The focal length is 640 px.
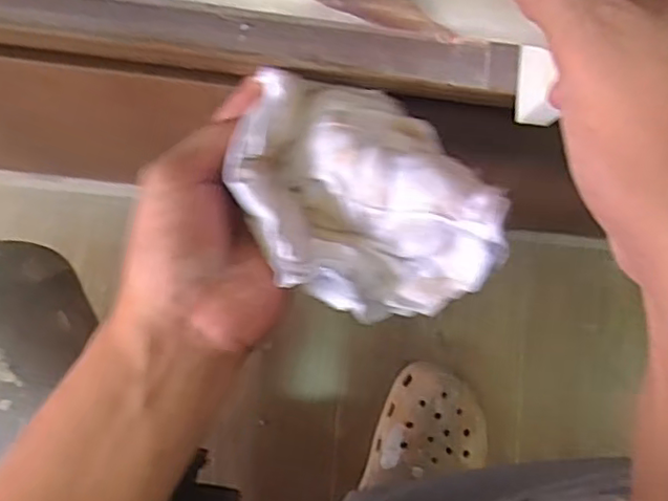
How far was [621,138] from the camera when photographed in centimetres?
17.2

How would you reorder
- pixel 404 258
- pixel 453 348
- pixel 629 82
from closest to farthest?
pixel 629 82 → pixel 404 258 → pixel 453 348

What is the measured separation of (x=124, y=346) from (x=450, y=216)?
156mm

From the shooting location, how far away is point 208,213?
0.300 m

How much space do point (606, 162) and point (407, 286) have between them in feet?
0.526

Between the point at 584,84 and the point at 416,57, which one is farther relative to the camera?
the point at 416,57

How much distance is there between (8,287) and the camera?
0.402 m

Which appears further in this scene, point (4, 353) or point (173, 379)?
point (4, 353)

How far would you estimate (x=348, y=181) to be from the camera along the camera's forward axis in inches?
12.10

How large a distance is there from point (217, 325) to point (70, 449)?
0.078 meters

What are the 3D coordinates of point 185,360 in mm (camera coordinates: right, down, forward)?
(-66, 49, 284)

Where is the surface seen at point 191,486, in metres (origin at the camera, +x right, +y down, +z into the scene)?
(-0.074, 0.123, 0.333)

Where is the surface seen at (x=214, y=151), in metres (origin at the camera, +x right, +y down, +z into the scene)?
(-0.057, -0.047, 0.305)

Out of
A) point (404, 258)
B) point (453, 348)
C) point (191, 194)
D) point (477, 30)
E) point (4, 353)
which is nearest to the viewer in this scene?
point (477, 30)

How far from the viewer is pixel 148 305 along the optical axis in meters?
0.284

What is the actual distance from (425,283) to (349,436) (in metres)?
0.410

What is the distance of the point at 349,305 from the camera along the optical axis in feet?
1.033

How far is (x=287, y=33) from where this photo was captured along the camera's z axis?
12.90 inches

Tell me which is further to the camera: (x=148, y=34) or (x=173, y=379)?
(x=148, y=34)

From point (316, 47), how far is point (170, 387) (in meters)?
0.182

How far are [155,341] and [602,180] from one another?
19.4 cm

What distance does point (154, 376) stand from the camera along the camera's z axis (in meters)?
0.279

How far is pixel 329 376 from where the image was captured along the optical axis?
0.701 meters
